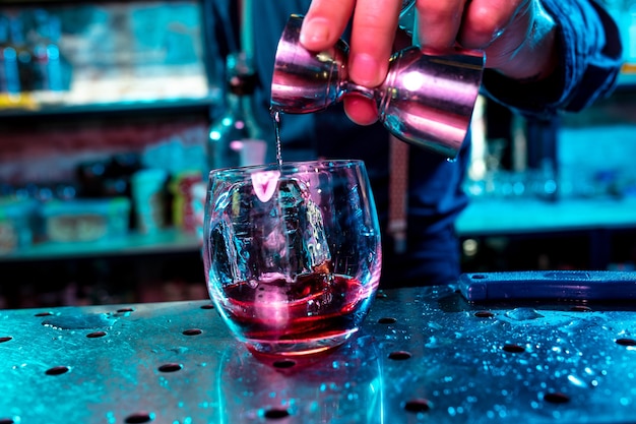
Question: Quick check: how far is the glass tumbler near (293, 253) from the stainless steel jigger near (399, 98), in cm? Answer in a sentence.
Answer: The distance of the glass tumbler near (293, 253) from the stainless steel jigger near (399, 98) is about 9.7 centimetres.

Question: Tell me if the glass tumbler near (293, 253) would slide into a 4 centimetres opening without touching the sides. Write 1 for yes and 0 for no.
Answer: 0

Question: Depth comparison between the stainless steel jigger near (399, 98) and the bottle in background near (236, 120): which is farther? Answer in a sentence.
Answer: Ranking the stainless steel jigger near (399, 98) and the bottle in background near (236, 120) by depth, the farther comes out as the bottle in background.

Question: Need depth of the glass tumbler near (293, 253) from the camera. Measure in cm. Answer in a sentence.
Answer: The glass tumbler near (293, 253) sits 45.1 centimetres from the camera.

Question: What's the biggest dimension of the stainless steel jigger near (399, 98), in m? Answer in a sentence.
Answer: Measured along its longest side, the stainless steel jigger near (399, 98) is about 0.100 metres.

